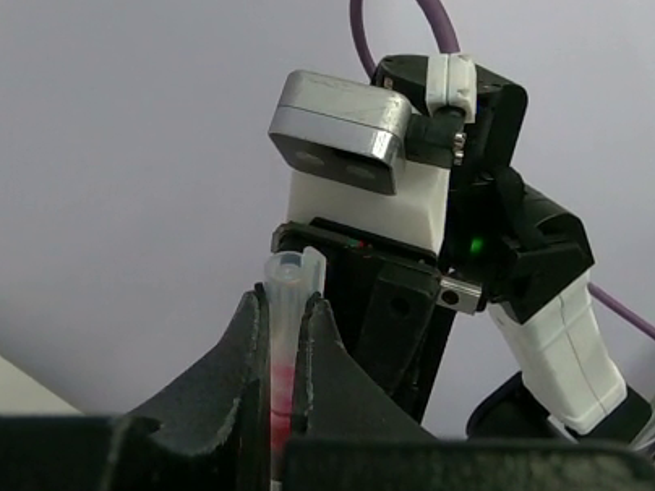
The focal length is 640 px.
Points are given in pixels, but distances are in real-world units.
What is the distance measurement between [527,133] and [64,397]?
71.2 centimetres

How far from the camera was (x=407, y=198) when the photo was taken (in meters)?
0.226

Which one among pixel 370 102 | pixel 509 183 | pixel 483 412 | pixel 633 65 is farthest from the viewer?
pixel 633 65

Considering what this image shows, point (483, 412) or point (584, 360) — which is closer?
point (584, 360)

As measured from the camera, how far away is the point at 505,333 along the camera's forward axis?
0.421 meters

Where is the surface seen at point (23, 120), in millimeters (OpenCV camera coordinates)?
(-388, -160, 799)

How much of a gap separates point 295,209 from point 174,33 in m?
0.612

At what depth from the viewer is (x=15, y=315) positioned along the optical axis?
2.780 ft

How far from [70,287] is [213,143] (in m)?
0.274

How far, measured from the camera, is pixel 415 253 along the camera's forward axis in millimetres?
233

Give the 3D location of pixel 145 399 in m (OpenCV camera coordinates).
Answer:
(-0.250, 0.211, 0.867)

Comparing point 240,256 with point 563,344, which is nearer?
point 563,344

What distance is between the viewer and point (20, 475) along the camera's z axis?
1.25 inches

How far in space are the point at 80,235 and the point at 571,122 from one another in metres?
0.650

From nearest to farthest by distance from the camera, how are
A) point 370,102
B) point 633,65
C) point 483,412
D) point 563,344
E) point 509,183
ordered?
point 370,102 → point 509,183 → point 563,344 → point 483,412 → point 633,65

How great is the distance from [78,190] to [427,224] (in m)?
0.689

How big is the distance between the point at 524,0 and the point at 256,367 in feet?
2.589

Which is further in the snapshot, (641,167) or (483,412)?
(641,167)

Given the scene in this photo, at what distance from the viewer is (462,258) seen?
340 mm

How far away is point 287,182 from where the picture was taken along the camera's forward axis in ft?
2.655

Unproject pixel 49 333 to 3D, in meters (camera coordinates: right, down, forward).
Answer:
(-0.376, 0.118, 0.851)

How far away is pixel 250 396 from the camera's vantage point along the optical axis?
0.087m

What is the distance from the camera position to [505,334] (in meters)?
0.425
